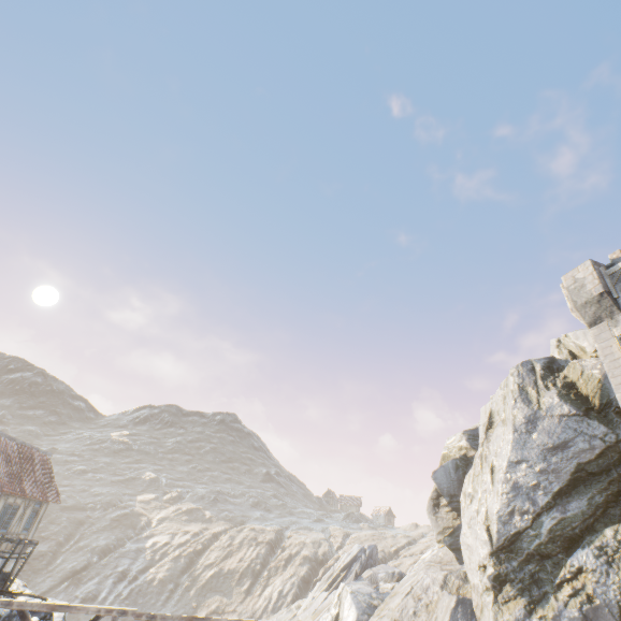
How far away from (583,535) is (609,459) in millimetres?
3377

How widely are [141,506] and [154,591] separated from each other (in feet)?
82.3

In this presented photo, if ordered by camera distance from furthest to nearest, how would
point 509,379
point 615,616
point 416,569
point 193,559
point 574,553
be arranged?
point 193,559
point 416,569
point 509,379
point 574,553
point 615,616

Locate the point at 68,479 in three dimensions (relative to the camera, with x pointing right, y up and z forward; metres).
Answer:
(-45.71, -31.94, 65.08)

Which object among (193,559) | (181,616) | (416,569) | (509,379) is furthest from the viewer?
(193,559)

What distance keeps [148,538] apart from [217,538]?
33.0 feet

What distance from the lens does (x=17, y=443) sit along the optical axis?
23.0 m

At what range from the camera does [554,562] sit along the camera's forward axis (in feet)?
48.5

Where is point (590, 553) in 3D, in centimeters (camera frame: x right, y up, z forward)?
(1119, -973, 1381)

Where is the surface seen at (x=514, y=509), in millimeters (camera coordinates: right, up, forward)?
(9578, -9376, 16229)

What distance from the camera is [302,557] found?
4617 cm

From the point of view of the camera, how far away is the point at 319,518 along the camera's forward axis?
74277 mm

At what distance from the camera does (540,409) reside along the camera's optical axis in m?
17.5

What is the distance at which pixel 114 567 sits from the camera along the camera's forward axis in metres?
41.6

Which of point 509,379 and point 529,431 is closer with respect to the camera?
point 529,431

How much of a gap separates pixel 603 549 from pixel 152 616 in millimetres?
17219

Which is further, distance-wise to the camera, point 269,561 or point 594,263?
point 269,561

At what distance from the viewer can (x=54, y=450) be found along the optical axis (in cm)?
7720

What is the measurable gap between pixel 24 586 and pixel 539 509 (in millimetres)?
19344

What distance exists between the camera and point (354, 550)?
112ft

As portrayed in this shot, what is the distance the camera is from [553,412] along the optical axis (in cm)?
1703

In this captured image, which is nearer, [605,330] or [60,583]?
[605,330]

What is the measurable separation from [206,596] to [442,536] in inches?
1168
